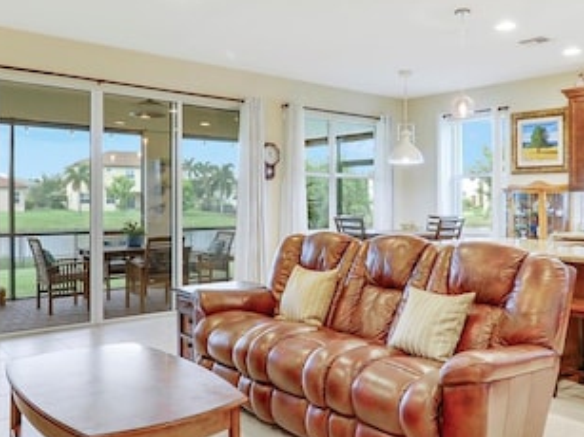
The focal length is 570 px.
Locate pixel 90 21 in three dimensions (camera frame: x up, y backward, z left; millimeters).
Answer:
(1728, -5061, 1757)

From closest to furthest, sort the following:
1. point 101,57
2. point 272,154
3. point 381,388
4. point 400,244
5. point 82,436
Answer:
1. point 82,436
2. point 381,388
3. point 400,244
4. point 101,57
5. point 272,154

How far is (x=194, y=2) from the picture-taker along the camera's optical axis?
14.7ft

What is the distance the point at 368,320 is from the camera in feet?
10.9

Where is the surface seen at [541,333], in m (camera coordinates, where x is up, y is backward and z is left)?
(-0.52, -2.54, -1.13)

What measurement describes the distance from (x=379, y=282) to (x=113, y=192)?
3.59 metres

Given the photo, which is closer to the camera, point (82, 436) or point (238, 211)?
point (82, 436)

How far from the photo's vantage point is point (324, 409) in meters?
2.74

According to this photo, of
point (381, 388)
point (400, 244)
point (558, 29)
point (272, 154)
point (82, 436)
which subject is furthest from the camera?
point (272, 154)

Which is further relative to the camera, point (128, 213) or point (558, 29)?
point (128, 213)

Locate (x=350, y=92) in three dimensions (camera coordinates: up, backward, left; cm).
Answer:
(178, -793, -84)

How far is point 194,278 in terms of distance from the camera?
6.69 metres

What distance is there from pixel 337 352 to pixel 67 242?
398 centimetres

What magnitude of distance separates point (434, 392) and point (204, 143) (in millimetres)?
4927

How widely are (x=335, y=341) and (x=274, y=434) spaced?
63 centimetres

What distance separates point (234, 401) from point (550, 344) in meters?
1.42

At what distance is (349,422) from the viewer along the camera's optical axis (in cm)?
261

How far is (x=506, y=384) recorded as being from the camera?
224 cm

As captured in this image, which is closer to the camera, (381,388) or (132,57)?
(381,388)

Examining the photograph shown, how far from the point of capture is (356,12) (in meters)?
4.64

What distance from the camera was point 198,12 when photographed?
4721mm

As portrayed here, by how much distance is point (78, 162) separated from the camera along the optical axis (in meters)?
5.86

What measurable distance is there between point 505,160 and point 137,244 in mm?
4635
